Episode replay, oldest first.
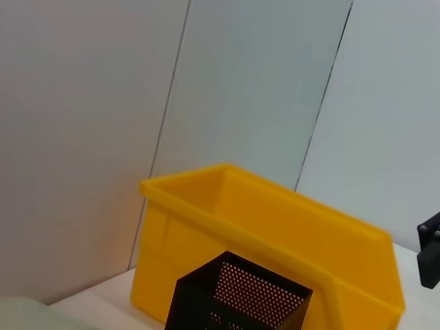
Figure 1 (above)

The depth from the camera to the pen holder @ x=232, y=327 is 368 millimetres.
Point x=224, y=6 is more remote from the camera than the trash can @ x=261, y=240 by 124 millimetres.
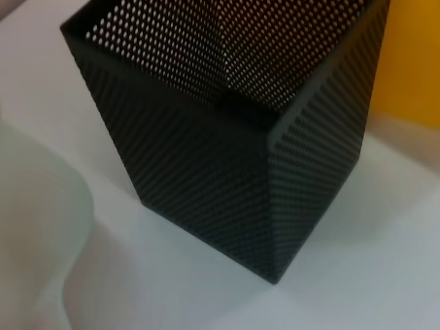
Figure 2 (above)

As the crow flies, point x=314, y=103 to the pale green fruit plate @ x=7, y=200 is 133 millimetres.
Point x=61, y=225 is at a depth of 210 millimetres.
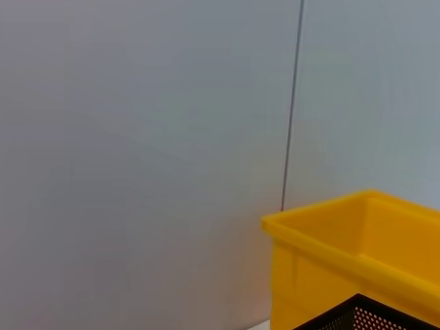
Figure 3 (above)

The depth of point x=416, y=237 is 509 millimetres.
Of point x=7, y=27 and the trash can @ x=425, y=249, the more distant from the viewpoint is the trash can @ x=425, y=249.
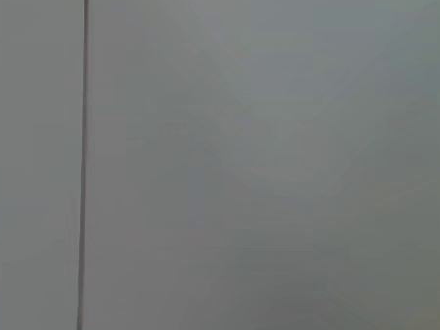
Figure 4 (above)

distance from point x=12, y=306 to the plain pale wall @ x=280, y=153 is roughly 220 millimetres
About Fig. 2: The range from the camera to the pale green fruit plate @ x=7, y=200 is 236 millimetres.
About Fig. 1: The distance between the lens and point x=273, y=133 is 795 millimetres.
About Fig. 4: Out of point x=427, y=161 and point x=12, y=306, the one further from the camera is point x=427, y=161.
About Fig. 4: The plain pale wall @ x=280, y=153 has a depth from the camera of 466 millimetres.
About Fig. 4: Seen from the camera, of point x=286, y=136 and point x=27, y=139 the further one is point x=286, y=136.
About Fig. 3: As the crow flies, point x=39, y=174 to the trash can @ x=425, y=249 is 325 millimetres.
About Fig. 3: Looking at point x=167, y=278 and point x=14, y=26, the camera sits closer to point x=14, y=26.
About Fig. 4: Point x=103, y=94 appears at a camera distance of 414 millimetres.
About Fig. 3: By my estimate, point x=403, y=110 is 615 millimetres from the camera.
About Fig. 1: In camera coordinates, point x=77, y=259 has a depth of 530 millimetres.
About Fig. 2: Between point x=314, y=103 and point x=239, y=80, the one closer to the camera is point x=314, y=103.
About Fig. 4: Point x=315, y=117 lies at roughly 482 millimetres from the camera.
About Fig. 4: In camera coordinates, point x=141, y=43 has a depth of 427 millimetres.
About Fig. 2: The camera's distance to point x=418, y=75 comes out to 235 millimetres.
